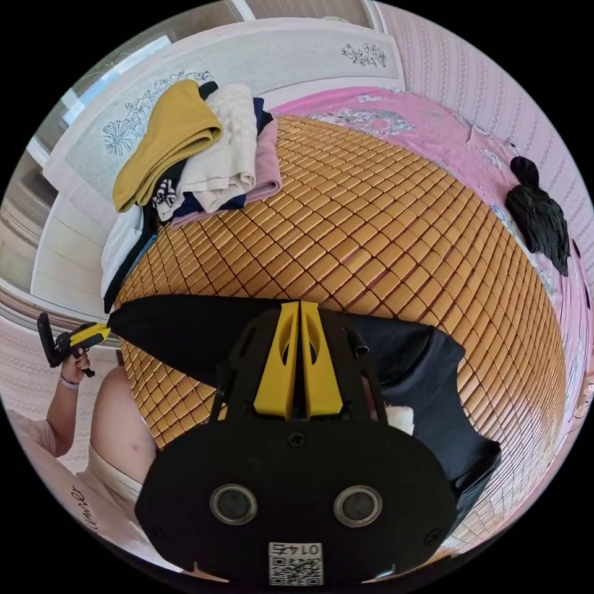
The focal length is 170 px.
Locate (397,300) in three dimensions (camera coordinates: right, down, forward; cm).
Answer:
(12.4, -0.4, 19.6)

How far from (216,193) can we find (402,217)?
0.294 m

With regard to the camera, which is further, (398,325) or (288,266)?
(288,266)

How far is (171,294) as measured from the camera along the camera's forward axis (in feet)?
0.860

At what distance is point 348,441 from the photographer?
0.043 meters

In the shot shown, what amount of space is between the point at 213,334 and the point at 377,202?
325 mm

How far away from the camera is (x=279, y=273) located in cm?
24.0

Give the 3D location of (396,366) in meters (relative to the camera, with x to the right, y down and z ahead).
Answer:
(0.109, 0.069, 0.167)

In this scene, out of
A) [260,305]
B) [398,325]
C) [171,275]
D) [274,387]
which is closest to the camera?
[274,387]

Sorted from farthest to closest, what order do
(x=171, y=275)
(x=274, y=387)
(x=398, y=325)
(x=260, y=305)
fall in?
(x=171, y=275) → (x=260, y=305) → (x=398, y=325) → (x=274, y=387)

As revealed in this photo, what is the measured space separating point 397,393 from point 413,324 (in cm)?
7.9

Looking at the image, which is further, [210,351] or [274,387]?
[210,351]

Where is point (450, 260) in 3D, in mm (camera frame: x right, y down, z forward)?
(226, -64, 193)

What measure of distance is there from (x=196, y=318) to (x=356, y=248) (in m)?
0.253

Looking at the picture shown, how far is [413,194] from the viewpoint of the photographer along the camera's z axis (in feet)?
0.762

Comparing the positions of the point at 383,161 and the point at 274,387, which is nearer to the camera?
the point at 274,387

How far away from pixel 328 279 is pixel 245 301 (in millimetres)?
114

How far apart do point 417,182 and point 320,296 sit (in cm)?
30.1

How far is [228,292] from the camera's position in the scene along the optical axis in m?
0.249

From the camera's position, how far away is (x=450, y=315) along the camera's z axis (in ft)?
0.576

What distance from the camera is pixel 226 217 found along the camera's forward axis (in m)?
0.297

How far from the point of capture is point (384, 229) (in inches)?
8.85

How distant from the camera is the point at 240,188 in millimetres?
231
